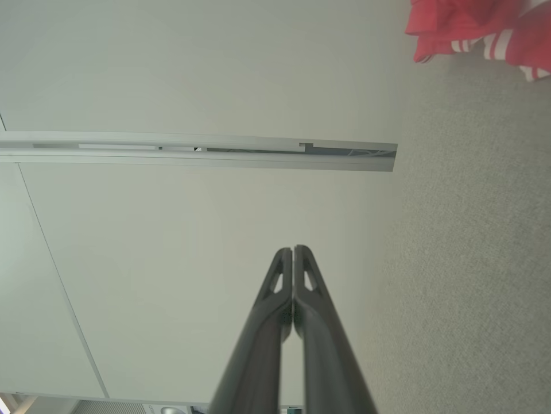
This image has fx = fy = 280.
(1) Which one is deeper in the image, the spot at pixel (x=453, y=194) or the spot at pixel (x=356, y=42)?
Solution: The spot at pixel (x=356, y=42).
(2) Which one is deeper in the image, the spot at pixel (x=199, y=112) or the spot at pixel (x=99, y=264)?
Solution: The spot at pixel (x=99, y=264).
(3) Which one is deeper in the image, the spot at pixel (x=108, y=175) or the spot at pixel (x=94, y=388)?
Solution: The spot at pixel (x=94, y=388).
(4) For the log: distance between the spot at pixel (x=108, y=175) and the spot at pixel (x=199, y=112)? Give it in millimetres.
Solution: 302 mm.
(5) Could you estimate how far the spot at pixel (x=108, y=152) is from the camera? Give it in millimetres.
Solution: 748 mm.
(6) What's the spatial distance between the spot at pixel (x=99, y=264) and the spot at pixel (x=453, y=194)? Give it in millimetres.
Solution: 945 mm.
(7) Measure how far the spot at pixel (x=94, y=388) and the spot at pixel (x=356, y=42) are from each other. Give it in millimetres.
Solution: 1420 mm.
